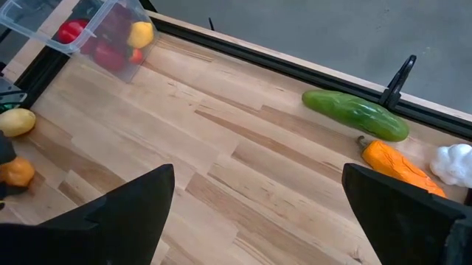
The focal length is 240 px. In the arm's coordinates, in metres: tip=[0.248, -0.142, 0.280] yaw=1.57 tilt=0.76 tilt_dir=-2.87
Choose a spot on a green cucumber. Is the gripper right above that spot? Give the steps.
Green cucumber: pixel (356, 114)
Going straight down, the gripper lands at: (293, 209)
Offset right in the image ≈ 0.106 m
Offset up in the image ≈ 0.135 m
Image right, in the arm's axes = (cos(yaw), sin(yaw)) = (cos(1.57), sin(1.57)) = (0.001, 1.000)
Image up, in the arm's axes = (-sin(yaw), cos(yaw)) = (-1.000, 0.001)
Move = offset right × image right + offset up × image up = 0.106 × (0.001, 1.000) + 0.135 × (-1.000, 0.001) = (-0.135, 0.106) m
Goal = tip + move = (0.248, -0.142) + (-0.135, 0.106) = (0.113, -0.036) m
Distance to move = √((-0.135)² + 0.106²) = 0.172 m
Lined up (within 0.02 m)? 0.172 ≥ 0.02, so no
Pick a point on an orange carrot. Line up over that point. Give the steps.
Orange carrot: pixel (399, 168)
Going straight down, the gripper lands at: (293, 209)
Offset right in the image ≈ 0.150 m
Offset up in the image ≈ 0.050 m
Image right, in the arm's axes = (cos(yaw), sin(yaw)) = (cos(1.57), sin(1.57)) = (0.001, 1.000)
Image up, in the arm's axes = (-sin(yaw), cos(yaw)) = (-1.000, 0.001)
Move = offset right × image right + offset up × image up = 0.150 × (0.001, 1.000) + 0.050 × (-1.000, 0.001) = (-0.050, 0.150) m
Goal = tip + move = (0.248, -0.142) + (-0.050, 0.150) = (0.198, 0.008) m
Distance to move = √((-0.050)² + 0.150²) = 0.158 m
Lined up before the move (within 0.02 m)? 0.158 ≥ 0.02, so no
